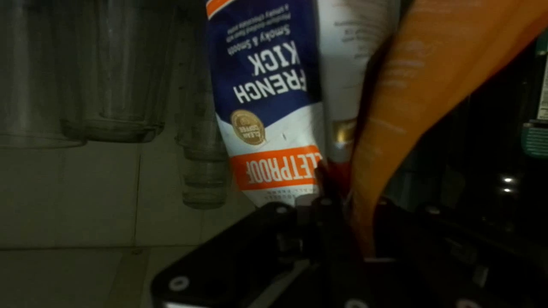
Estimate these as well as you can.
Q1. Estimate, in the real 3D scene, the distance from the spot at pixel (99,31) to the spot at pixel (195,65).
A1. Roughly 11 centimeters in a straight line.

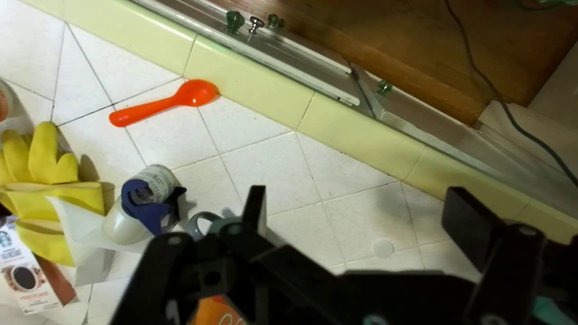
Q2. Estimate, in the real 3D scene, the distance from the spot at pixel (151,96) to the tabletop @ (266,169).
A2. Roughly 17 centimeters in a straight line.

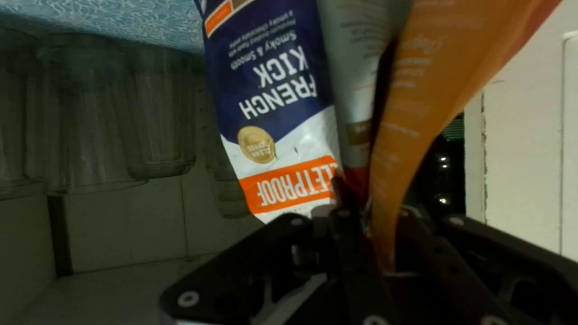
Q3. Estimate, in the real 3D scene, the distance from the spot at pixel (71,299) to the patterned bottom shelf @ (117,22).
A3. Roughly 35 centimeters in a straight line.

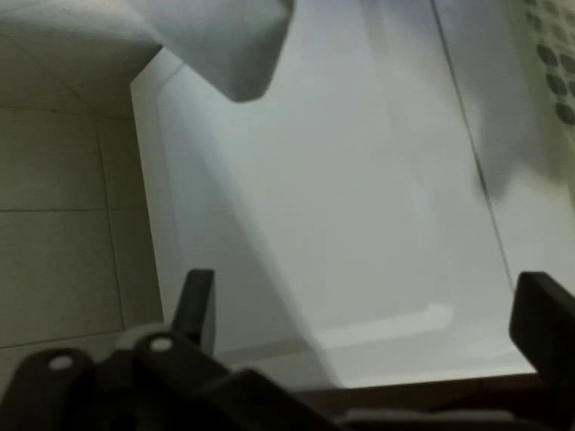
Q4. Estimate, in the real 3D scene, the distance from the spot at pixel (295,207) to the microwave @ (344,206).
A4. Roughly 4 centimeters in a straight line.

